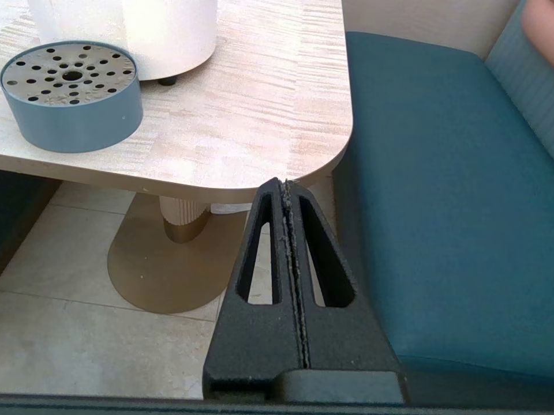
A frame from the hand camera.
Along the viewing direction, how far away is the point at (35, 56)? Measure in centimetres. Roughly 33.1 cm
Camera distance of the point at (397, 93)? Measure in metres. Roughly 1.087 m
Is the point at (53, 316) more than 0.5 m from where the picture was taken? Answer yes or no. Yes
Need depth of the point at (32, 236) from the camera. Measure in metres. Roughly 1.041 m
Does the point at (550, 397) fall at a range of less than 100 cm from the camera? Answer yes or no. Yes
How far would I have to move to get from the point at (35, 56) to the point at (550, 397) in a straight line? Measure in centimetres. Roughly 86.9 cm
